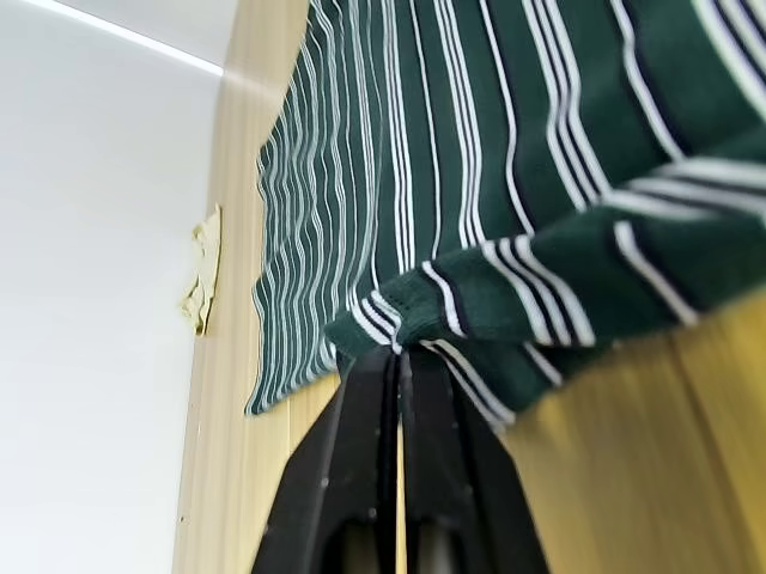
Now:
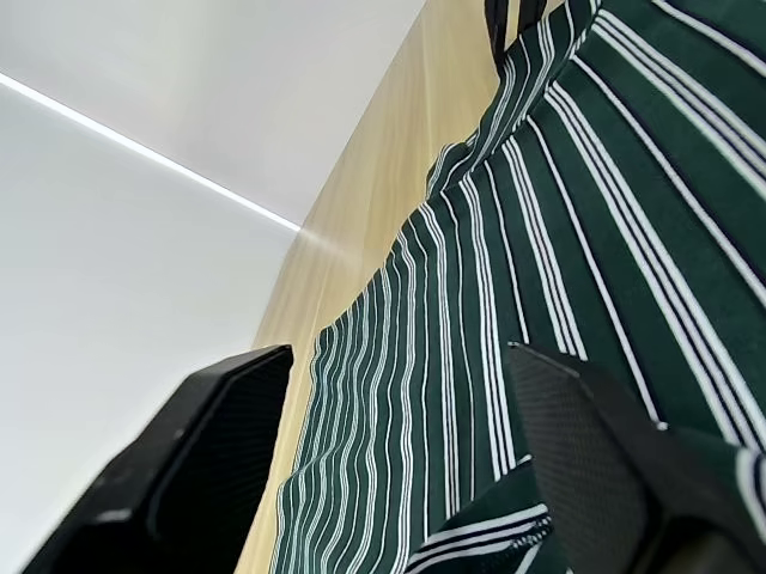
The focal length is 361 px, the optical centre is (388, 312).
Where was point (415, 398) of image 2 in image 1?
[354, 136]
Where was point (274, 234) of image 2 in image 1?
[199, 78]
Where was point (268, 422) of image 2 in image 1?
on the gripper
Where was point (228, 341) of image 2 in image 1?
[182, 202]
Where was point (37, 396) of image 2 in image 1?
[10, 271]
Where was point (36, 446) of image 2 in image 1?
[28, 315]
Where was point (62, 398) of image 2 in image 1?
[36, 271]
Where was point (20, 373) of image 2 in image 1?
out of view
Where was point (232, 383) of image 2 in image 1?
on the gripper
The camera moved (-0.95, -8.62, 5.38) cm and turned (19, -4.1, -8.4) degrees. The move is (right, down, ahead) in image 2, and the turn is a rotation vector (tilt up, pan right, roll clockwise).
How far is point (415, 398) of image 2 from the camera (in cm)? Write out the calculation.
Match in image 1: (354, 136)
Lens distortion: small
Without the rotation = (354, 136) rotated by (-19, 4.1, 8.4) degrees = (397, 267)
Shift in y = 267 − 398 = -131 px
Pixels from centre = 267 − 312 = -45 px
Depth = (focal length × move down − pixels from centre × move ahead) / shift = (361 × (-8.62) − (-45) × 5.38) / (-131) = (-3111.82 − (-242.1)) / (-131) = -2869.72 / (-131) = 21.9 cm
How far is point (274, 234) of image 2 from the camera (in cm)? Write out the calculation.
Match in image 1: (199, 78)
Lens distortion: small
Without the rotation = (199, 78) rotated by (-19, 4.1, 8.4) degrees = (277, 208)
Shift in y = 208 − 234 = -26 px
Pixels from centre = 208 − 312 = -104 px
Depth = (focal length × move down − pixels from centre × move ahead) / shift = (361 × (-8.62) − (-104) × 5.38) / (-26) = (-3111.82 − (-559.52)) / (-26) = -2552.3 / (-26) = 98.2 cm
